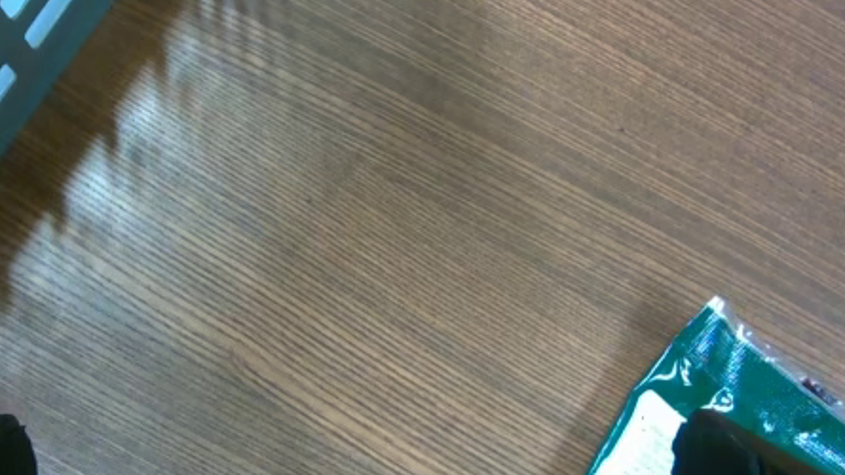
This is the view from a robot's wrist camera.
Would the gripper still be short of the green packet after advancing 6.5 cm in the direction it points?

Yes

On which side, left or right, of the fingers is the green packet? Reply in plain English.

Measured against the claw, the green packet lies right.

